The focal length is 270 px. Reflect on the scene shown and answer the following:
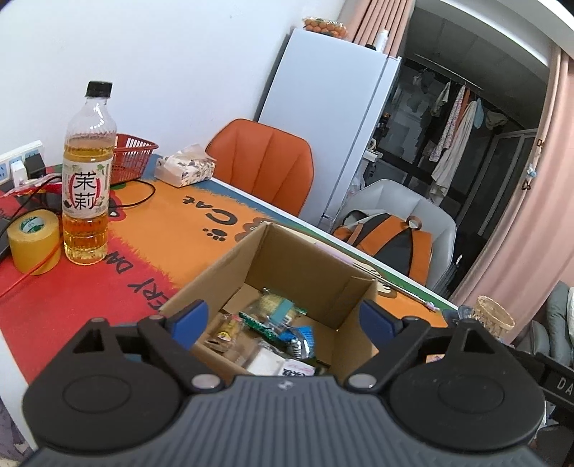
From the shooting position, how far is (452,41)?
1.589 m

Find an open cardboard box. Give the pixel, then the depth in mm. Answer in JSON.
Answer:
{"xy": [305, 258], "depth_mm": 329}

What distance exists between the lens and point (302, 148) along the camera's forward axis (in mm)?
1134

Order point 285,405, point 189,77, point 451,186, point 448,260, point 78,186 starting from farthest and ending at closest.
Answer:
point 451,186, point 448,260, point 189,77, point 78,186, point 285,405

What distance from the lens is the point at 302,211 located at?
4.216ft

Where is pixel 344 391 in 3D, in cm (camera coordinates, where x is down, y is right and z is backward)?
(3.7, 1.4, -5.6)

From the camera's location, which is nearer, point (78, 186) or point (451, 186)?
point (78, 186)

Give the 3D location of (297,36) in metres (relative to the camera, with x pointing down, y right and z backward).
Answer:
(-0.970, 0.062, -1.009)

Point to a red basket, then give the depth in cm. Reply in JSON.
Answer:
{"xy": [131, 156], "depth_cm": 47.9}

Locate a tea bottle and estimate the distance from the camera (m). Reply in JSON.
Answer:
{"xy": [86, 179], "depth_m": 0.227}

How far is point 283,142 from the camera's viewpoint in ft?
3.742

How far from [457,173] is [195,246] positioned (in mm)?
3385

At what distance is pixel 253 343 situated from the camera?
0.253 metres

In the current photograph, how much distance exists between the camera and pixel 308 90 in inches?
43.19

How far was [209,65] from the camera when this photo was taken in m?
0.784

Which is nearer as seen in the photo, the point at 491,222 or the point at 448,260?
the point at 448,260

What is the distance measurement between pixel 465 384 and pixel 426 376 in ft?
0.038

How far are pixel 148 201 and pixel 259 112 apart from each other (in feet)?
3.190

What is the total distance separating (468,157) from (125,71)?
349.2 centimetres

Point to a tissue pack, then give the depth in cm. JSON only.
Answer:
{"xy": [184, 169], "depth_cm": 57.6}

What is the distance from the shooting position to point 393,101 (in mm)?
2854

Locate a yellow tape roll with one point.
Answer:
(34, 240)
